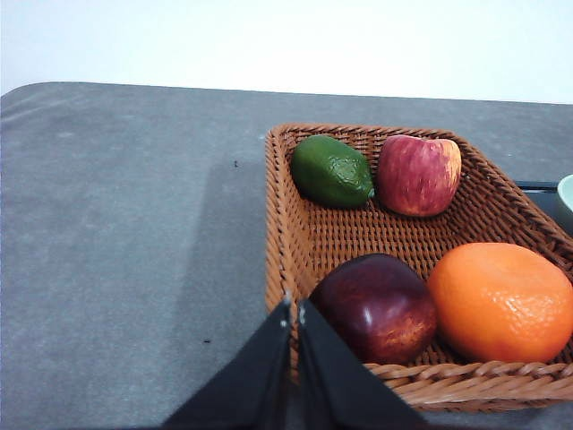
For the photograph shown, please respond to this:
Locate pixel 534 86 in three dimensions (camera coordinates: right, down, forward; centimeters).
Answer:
(42.4, -23.0, 73.4)

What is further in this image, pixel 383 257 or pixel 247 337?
pixel 247 337

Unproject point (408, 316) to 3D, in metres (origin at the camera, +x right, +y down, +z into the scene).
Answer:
(0.054, 0.050, 0.201)

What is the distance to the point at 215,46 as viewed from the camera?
2.146ft

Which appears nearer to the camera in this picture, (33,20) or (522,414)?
(522,414)

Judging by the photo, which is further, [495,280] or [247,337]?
[247,337]

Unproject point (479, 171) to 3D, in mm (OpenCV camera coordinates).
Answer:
(158, -37, 355)

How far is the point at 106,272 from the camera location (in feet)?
0.986

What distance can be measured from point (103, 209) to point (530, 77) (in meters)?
0.727

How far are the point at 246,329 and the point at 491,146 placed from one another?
0.450m

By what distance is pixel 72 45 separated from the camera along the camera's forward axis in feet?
2.093

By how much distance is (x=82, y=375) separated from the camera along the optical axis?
0.229 m

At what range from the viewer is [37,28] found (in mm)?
620

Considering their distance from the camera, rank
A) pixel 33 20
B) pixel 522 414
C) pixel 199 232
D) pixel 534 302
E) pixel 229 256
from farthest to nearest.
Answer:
pixel 33 20, pixel 199 232, pixel 229 256, pixel 522 414, pixel 534 302

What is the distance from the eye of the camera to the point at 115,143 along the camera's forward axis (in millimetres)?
485

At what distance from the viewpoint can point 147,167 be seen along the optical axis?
0.441m

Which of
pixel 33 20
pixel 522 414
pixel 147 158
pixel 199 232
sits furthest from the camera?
pixel 33 20

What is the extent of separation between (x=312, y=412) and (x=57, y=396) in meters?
0.190

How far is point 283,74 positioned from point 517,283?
566 mm

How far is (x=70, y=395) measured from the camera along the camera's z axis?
8.59 inches

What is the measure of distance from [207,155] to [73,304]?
0.244 meters

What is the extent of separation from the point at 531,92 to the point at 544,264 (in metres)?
0.639

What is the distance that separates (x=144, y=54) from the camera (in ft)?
2.141
